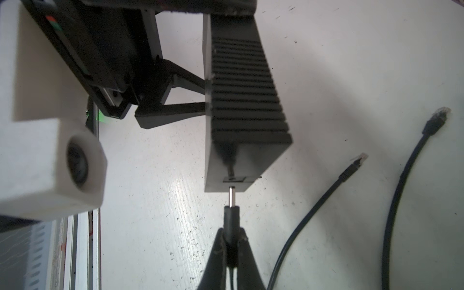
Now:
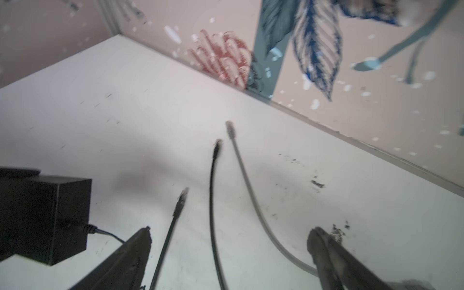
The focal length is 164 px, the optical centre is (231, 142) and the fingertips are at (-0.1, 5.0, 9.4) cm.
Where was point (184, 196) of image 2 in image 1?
[361, 162]
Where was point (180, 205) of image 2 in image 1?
[353, 169]
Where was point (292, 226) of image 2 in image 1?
out of view
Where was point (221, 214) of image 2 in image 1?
[408, 214]
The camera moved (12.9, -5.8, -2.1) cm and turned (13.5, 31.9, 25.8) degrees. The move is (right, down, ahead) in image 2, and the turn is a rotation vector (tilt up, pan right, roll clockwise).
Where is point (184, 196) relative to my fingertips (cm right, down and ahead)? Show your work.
In image 1: (361, 162)
Lens distortion: small
Without the rotation = (361, 162) rotated by (-13.5, -31.9, -25.8) degrees = (257, 164)
Parallax in x = 257 - 184 = 73 px
Pixels from centre = 257 - 231 = 26 px
Depth = (focal length * move right - pixels from centre * move ahead) / parallax = (164 * 12.9 - 26 * (-2.1)) / 73 = (2115.6 - (-54.6)) / 73 = 2170.2 / 73 = 29.7 cm
Right of the camera ~ -8.4 cm
Down from the camera ~ 9.3 cm
Offset = (right, down, depth) - fingertips = (-8.4, 9.3, 29.7) - (-0.1, 5.0, 9.4) = (-8.3, 4.3, 20.3) cm
Between the fingers? no
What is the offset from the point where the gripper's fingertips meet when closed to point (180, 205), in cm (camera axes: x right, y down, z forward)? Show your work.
In image 1: (353, 169)
Lens distortion: small
Without the rotation = (353, 169) rotated by (-13.5, -31.9, -25.8) degrees = (256, 172)
Parallax in x = 256 - 180 = 76 px
Pixels from centre = 256 - 231 = 25 px
Depth = (focal length * move right - pixels from centre * move ahead) / parallax = (164 * 12.9 - 25 * (-2.1)) / 76 = (2115.6 - (-52.5)) / 76 = 2168.1 / 76 = 28.5 cm
Right of the camera ~ -8.9 cm
Down from the camera ~ 10.4 cm
Offset = (right, down, depth) - fingertips = (-8.9, 10.4, 28.5) - (-0.1, 5.0, 9.4) = (-8.8, 5.4, 19.1) cm
Between the fingers? no
